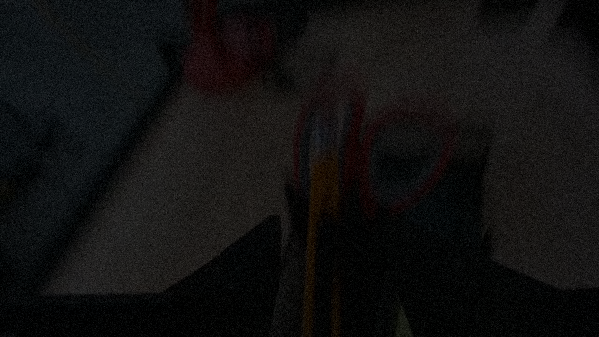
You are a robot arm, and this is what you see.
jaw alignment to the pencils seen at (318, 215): 0.4 centimetres to the left; 0.3 centimetres up.
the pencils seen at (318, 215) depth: 10.8 centimetres.
